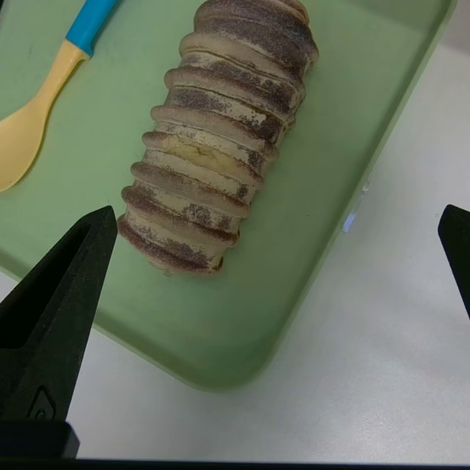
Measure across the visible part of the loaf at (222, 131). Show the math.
Physical size ≈ 6.1 cm
Edge pixels: (162, 104), (277, 156)
Size in pixels = √((277 - 162)² + (156 - 104)²) = 126 px
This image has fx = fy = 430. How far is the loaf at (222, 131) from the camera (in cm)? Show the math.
Depth = focal length · physical size / size in pixels = 430 · 6.1 / 126 = 20.8 cm
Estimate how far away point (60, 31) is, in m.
0.262
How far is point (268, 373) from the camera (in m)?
0.229
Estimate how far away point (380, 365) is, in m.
0.221
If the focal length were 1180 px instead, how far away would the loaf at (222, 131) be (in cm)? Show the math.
Depth = focal length · physical size / size in pixels = 1180 · 6.1 / 126 = 57.1 cm
